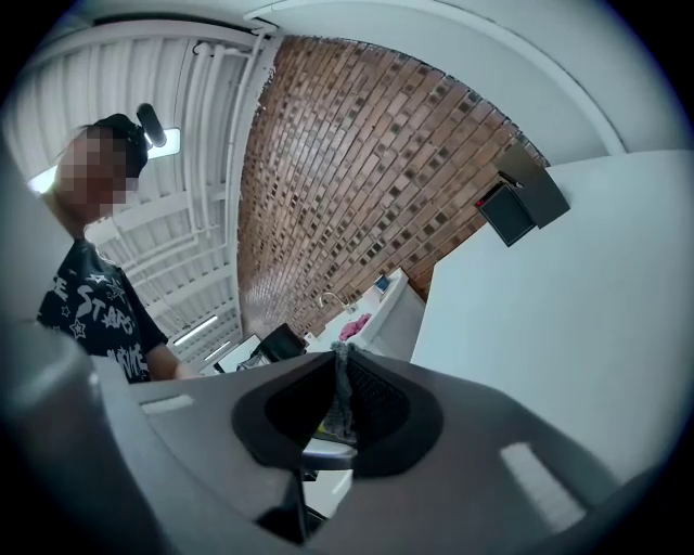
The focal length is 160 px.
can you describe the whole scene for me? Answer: it's a tilted fisheye view of an indoor room with a brick wall, white surfaces and a white ceiling with pipes and lights. a person in a dark printed t-shirt and cap stands on the left, and there's a counter with a faucet further back. in front, dark gripper jaws are holding something grey and fabric-like.
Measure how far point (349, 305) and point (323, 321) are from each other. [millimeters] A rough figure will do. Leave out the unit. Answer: 517
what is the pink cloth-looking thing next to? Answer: the sink faucet
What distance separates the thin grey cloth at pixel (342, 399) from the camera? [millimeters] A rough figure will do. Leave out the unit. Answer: 98
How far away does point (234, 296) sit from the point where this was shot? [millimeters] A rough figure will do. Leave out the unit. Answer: 3172
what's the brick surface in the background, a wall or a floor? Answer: a brick wall
